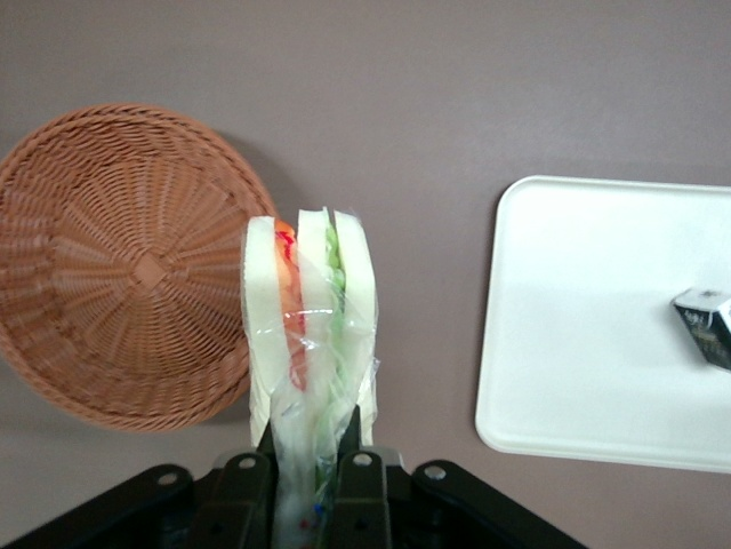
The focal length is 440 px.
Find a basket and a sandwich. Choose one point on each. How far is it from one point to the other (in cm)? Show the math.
Basket: at (120, 269), depth ≈ 43.4 cm
Sandwich: at (310, 300), depth ≈ 16.0 cm
Gap in the image plane ≈ 22.4 cm
Depth gap = 43.4 - 16.0 = 27.4 cm
Distance = √(gap in the image plane² + depth gap²) = √(22.4² + 27.4²) = 35.4 cm
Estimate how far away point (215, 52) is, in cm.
41.2
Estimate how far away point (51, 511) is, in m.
0.493
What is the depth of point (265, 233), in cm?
18.0
